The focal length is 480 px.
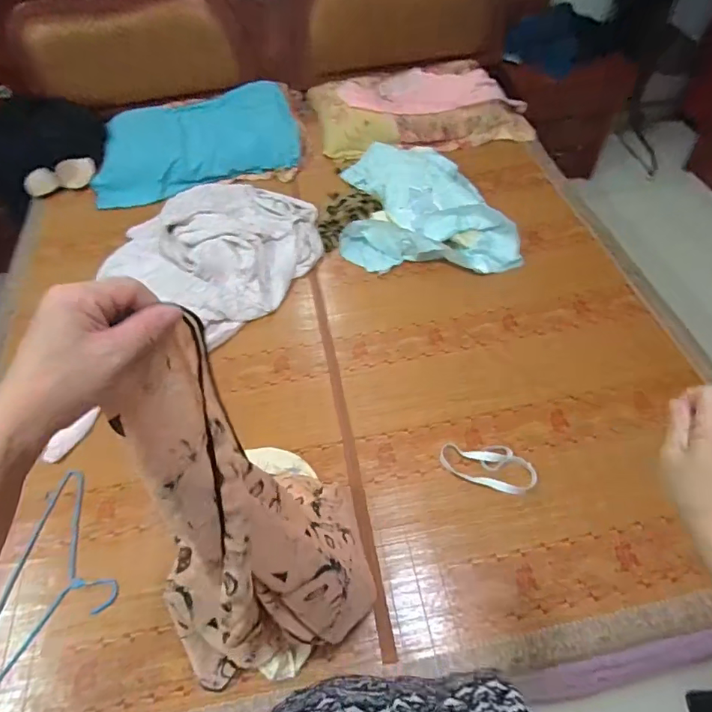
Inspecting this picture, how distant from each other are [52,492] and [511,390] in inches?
41.70

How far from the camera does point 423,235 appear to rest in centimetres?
135.8

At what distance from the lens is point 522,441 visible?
3.511 ft

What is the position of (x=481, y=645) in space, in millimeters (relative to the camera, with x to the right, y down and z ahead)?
(221, 510, 840)

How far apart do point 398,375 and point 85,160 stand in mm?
1312

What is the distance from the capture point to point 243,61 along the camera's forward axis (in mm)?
1866

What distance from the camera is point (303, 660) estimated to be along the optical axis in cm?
82.6

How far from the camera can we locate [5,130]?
69.75 inches

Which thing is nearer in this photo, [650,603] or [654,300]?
[650,603]

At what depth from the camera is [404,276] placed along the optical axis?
53.03 inches

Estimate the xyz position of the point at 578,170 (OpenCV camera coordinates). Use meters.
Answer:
(0.954, -0.794, 2.044)

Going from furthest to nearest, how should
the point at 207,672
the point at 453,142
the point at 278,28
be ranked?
the point at 278,28
the point at 453,142
the point at 207,672

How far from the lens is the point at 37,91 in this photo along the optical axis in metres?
1.75

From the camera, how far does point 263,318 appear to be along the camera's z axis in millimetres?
1292

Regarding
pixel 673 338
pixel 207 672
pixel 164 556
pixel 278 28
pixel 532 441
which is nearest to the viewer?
pixel 207 672

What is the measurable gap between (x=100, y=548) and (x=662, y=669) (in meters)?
1.11

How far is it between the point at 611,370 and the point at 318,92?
4.708ft

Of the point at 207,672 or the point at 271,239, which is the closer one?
the point at 207,672

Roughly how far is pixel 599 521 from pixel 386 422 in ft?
1.56

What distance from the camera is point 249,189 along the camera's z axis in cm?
147.7

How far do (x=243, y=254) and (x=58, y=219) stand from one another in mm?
718

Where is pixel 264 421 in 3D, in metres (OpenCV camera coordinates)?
(-0.208, 0.150, 1.090)

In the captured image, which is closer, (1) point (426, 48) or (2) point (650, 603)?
(2) point (650, 603)
